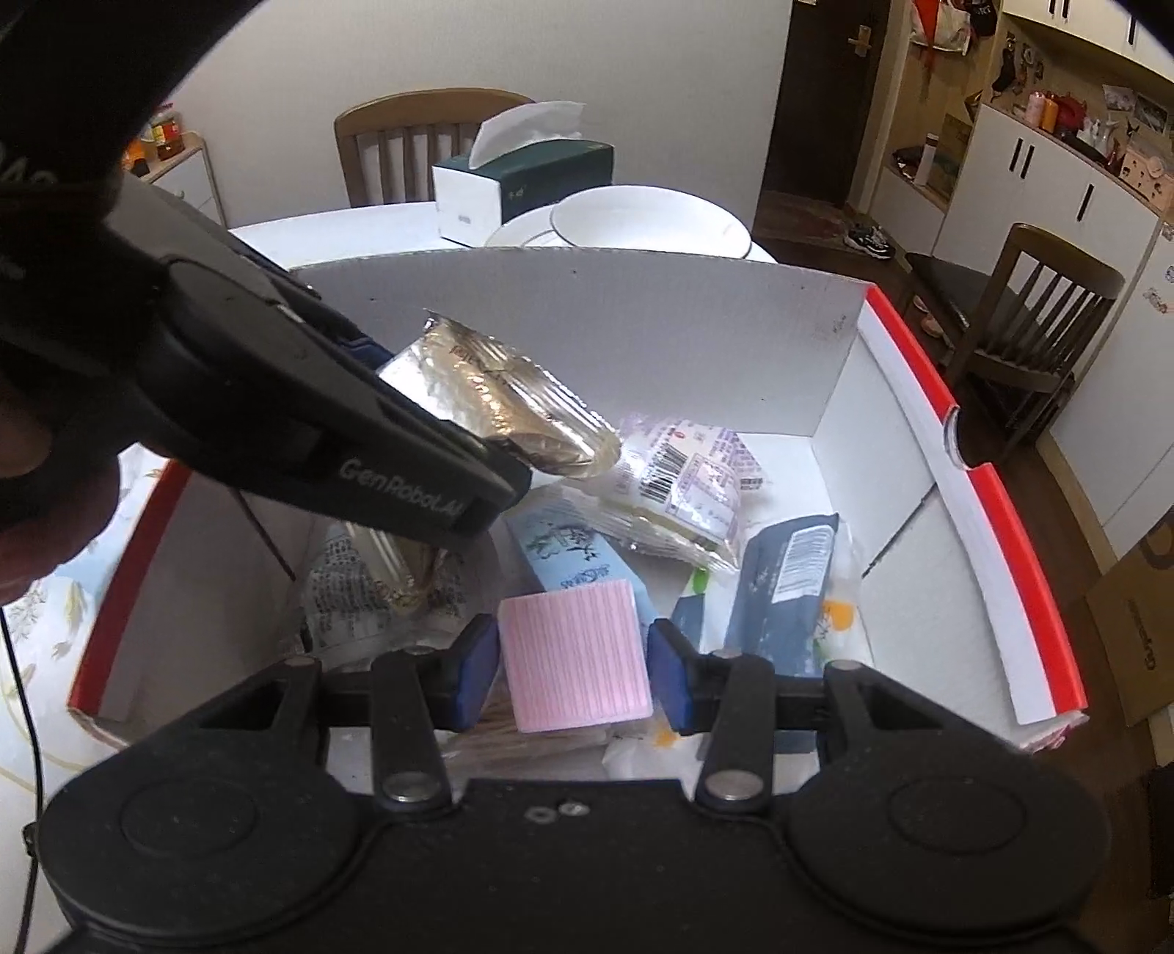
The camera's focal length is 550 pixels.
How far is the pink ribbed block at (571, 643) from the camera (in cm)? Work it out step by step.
Actual size: about 3.7 cm
Edge pixels: (562, 590), (585, 725)
Size in the image = sqrt((585 - 562)^2 + (725 - 590)^2) = 137 px
Depth = focal length * actual size / size in the image = 550 * 3.7 / 137 = 14.9 cm
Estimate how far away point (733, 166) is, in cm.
102.2
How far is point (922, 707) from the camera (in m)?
0.071
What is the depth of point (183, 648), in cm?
14.0
